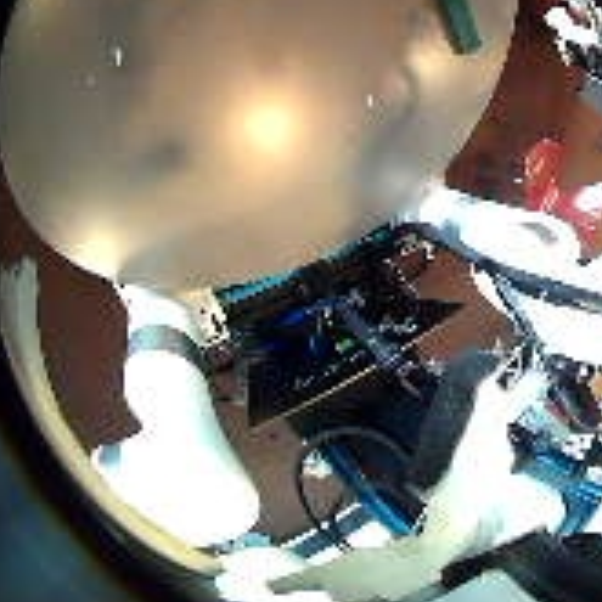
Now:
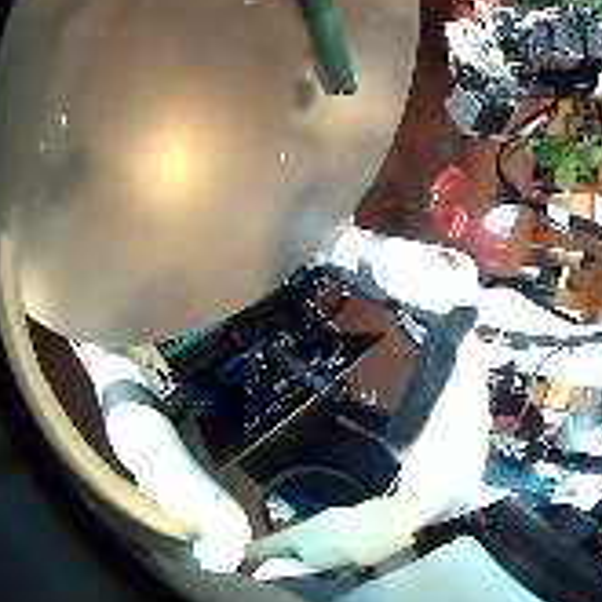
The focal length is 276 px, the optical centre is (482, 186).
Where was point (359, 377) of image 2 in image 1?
[429, 340]
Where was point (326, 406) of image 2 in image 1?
[388, 376]
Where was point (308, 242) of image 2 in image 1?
[393, 196]
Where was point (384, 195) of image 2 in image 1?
[475, 162]
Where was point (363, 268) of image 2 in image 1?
[452, 229]
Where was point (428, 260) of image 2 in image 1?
[525, 227]
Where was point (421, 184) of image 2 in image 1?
[513, 154]
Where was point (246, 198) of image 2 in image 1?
[326, 141]
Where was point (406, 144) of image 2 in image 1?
[500, 115]
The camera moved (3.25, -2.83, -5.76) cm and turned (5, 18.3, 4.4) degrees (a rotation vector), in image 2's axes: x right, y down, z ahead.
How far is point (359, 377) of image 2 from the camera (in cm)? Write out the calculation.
Match in image 1: (429, 340)
Lens distortion: too large to triangulate
Depth: about 156.7 cm
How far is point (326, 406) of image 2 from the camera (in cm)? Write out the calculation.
Match in image 1: (388, 376)
Lens distortion: too large to triangulate
Depth: about 53.8 cm
